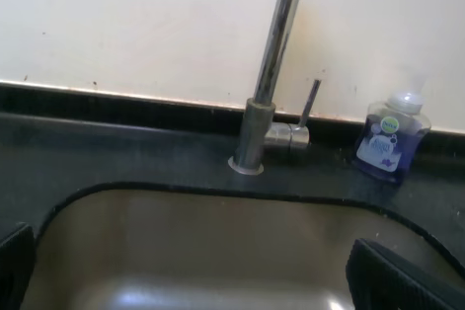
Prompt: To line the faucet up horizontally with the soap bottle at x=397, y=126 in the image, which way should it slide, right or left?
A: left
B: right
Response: B

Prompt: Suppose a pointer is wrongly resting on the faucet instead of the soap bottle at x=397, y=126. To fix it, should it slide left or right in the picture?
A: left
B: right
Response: B

